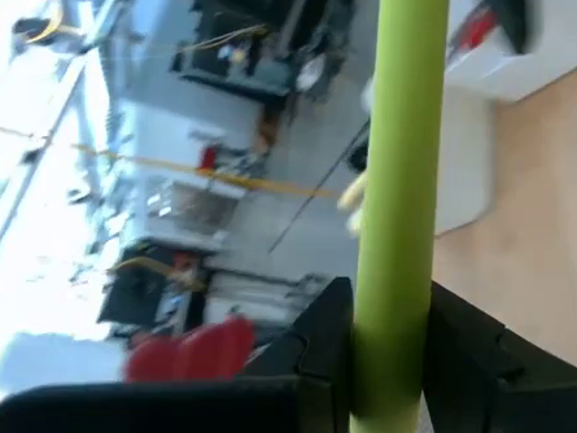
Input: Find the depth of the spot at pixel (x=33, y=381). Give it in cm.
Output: 292.2 centimetres
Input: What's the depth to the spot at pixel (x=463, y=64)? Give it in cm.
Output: 30.3 centimetres
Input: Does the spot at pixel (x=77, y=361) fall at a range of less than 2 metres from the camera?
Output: No
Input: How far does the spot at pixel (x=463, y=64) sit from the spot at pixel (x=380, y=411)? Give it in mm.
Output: 291 millimetres
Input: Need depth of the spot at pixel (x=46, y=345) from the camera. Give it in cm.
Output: 302.4 centimetres
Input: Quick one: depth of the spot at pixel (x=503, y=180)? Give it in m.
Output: 0.338 metres
